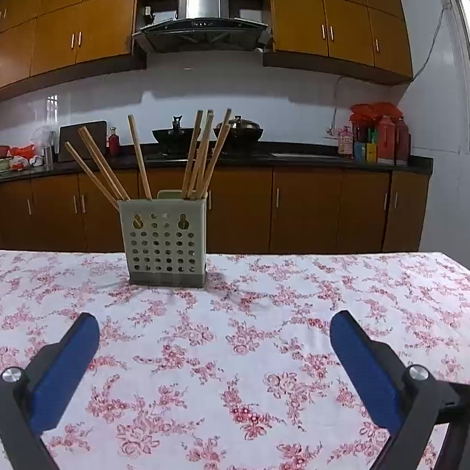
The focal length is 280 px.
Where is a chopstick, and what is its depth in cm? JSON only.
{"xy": [119, 190], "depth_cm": 39.1}
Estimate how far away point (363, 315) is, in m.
0.351
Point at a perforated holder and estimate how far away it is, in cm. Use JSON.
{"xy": [164, 231], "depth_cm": 41.0}
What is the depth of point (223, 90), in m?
1.857
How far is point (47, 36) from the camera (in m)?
1.335
